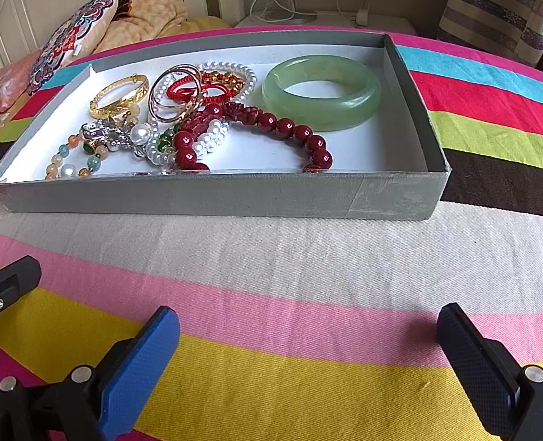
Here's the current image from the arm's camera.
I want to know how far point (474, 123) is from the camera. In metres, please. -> 0.176 m.
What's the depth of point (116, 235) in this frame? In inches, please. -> 5.8 in.
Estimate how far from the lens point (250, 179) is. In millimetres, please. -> 121 mm.
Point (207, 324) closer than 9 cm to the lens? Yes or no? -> No.
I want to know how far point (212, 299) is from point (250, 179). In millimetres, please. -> 51 mm.
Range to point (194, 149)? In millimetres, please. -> 156 mm.
